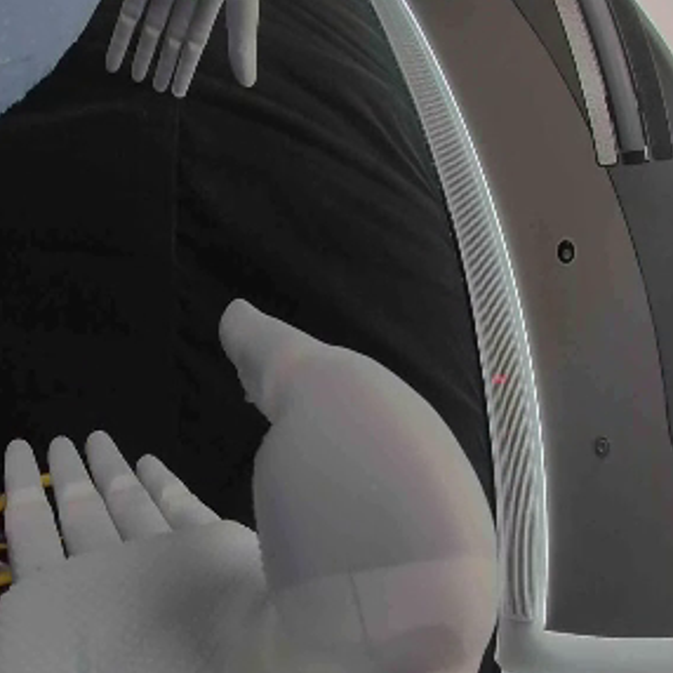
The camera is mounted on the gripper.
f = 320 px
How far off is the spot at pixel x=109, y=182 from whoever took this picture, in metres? About 0.546 metres from the camera.
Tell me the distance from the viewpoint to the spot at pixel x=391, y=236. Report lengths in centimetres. That's 121.6 centimetres.
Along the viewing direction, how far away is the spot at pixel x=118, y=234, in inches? Around 21.3 inches.
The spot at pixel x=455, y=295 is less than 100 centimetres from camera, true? No.
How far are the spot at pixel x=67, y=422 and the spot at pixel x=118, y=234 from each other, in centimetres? Around 33.0 centimetres, point to point.
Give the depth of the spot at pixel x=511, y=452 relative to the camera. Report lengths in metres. The spot at pixel x=511, y=452 sits about 1.323 metres away.
